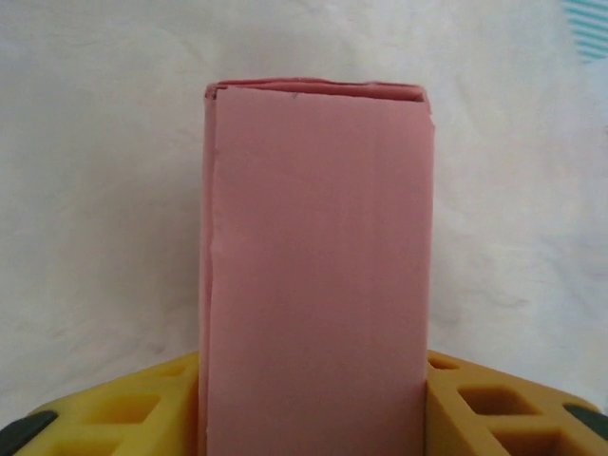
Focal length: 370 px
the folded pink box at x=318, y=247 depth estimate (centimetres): 6.8
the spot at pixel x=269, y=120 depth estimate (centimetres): 6.6
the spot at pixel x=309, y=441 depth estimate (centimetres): 6.8
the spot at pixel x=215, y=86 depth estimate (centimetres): 6.6
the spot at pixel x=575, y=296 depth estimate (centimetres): 36.6
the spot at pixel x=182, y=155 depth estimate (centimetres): 15.2
